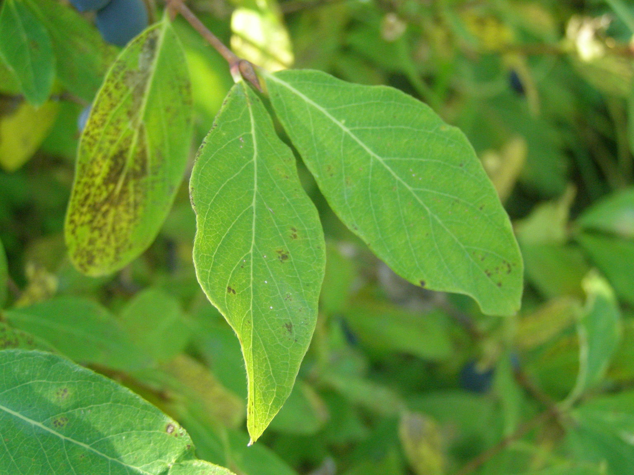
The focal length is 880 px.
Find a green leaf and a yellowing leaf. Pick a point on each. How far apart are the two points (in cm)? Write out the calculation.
Green leaf: at (256, 248), depth ≈ 14.1 cm
Yellowing leaf: at (131, 154), depth ≈ 17.0 cm
Offset in the image plane ≈ 3.2 cm
Depth offset = 17.0 − 14.1 = 2.9 cm
Total distance = √(offset in the image plane² + depth offset²) = √(3.2² + 2.9²) = 4.3 cm
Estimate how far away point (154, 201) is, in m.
0.173
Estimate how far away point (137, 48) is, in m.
0.165
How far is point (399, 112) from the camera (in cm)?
15.4
